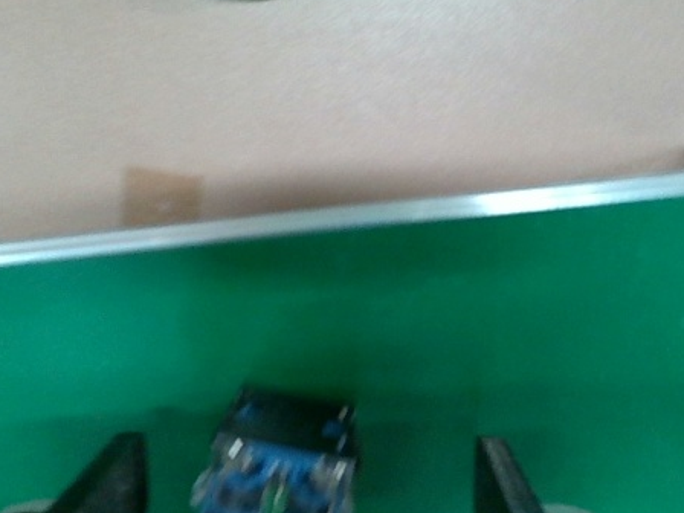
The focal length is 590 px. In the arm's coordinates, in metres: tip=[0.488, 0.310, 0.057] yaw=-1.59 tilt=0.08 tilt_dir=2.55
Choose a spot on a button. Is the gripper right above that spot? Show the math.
Button: at (272, 500)
Going straight down, the gripper lands at: (316, 454)
Gap right in the picture ≈ -0.007 m
Gap up in the picture ≈ 0.005 m, after correcting for the viewing angle (in raw pixels, the point is below the landing spot)
Picture right, in the arm's axes = (cos(yaw), sin(yaw)) = (cos(-1.59), sin(-1.59)) = (-0.019, -1.000)
Picture up, in the arm's axes = (-sin(yaw), cos(yaw)) = (1.000, -0.019)
Move = gap right · picture right + gap up · picture up = -0.007 · (-0.019, -1.000) + 0.005 · (1.000, -0.019) = (0.005, 0.007) m
New position = tip + move = (0.488, 0.310) + (0.005, 0.007) = (0.493, 0.317) m
Distance to move = √(0.005² + 0.007²) = 0.009 m
Lined up (within 0.02 m)? 0.009 < 0.02, so yes
